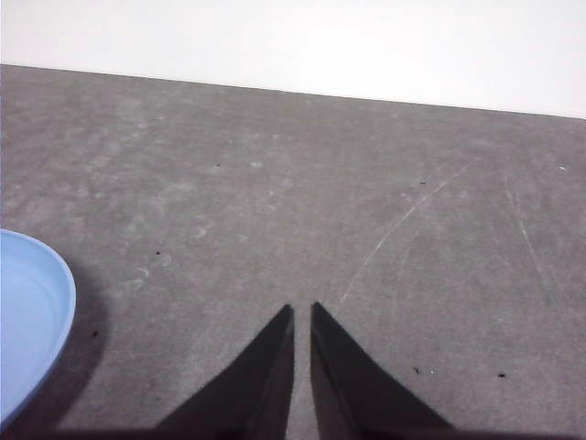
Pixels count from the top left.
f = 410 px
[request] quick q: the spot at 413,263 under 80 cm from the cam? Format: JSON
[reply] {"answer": true}
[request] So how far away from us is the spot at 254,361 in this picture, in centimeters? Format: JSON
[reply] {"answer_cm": 8.8}
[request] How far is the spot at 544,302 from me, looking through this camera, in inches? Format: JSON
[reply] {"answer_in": 12.4}
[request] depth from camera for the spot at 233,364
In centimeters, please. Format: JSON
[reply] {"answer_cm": 8.7}
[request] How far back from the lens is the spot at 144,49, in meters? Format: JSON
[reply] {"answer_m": 0.662}
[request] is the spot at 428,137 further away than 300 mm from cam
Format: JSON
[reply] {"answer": true}
